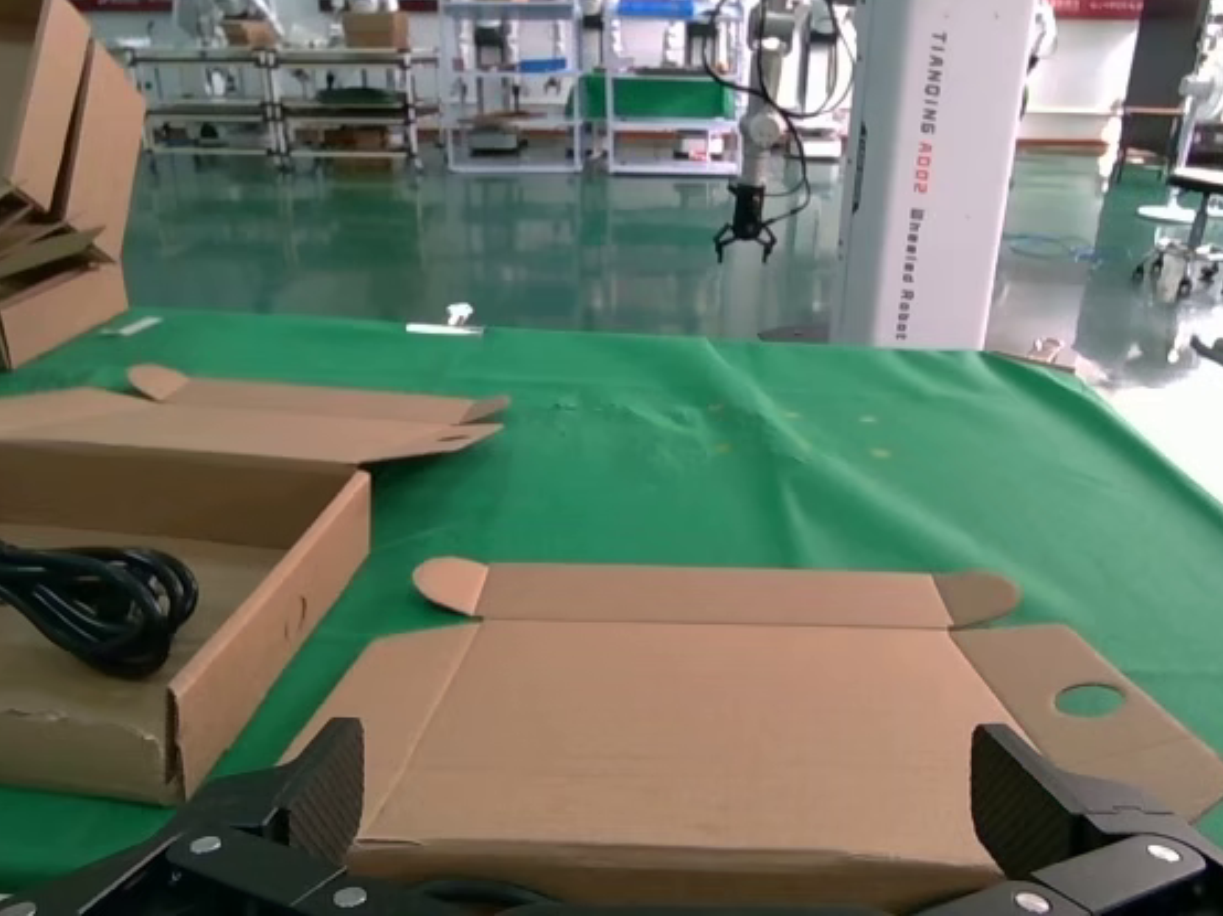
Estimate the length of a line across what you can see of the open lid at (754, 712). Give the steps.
Real size ≈ 36.2 cm
Endpoints: (325, 699), (1185, 727)
Size in pixels = √((1185 − 325)² + (727 − 699)²) = 860 px
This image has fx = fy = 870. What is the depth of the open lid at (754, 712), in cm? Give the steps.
Distance = focal length × real size / size in pixels = 870 × 36.2 / 860 = 36.6 cm
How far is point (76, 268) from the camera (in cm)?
79.0
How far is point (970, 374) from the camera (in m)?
0.76
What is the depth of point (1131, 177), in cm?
524.3
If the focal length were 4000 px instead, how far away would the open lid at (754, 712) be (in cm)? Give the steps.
Distance = focal length × real size / size in pixels = 4000 × 36.2 / 860 = 168.4 cm
